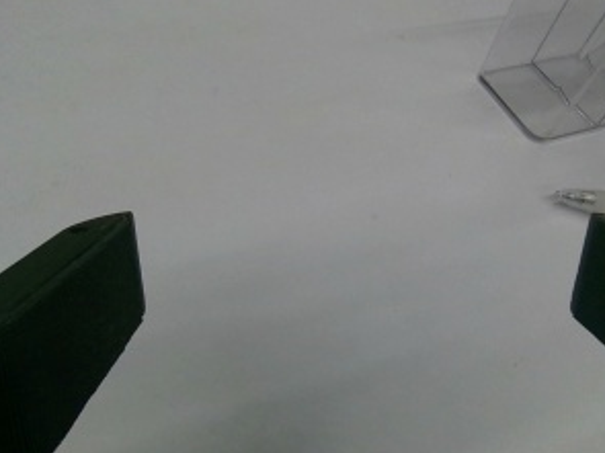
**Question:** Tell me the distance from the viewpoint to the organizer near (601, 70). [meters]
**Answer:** About 0.197 m.

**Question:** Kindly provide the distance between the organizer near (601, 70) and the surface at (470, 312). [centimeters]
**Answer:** The distance is about 13.2 cm.

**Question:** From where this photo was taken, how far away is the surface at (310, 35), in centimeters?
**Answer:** Roughly 26.3 cm.

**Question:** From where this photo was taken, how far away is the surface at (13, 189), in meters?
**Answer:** Somewhere near 0.188 m.

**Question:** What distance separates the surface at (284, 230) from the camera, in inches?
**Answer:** Somewhere near 7.3 in.

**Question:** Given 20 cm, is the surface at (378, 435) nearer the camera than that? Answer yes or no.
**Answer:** Yes

